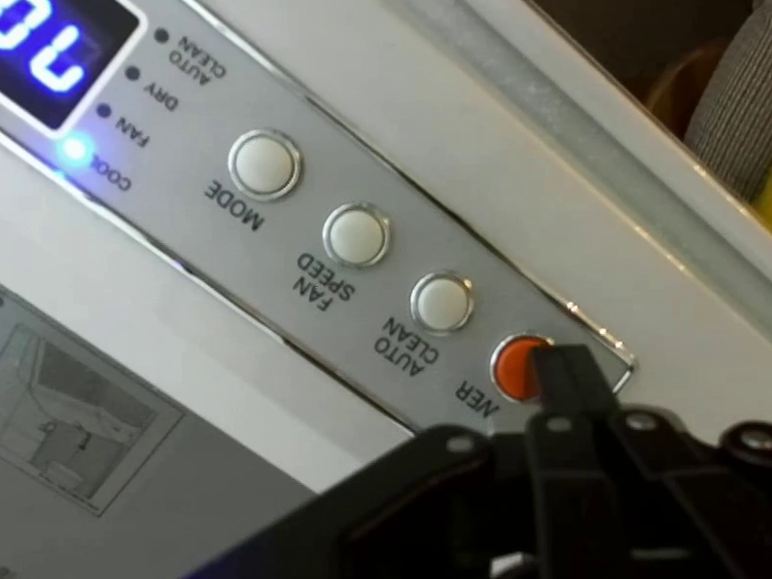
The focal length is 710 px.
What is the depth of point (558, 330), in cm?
17.6
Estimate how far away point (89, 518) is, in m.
0.22
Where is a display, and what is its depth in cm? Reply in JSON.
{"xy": [12, 30], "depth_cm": 14.6}
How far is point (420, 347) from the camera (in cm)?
17.1
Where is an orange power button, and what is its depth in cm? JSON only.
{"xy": [515, 368], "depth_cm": 17.4}
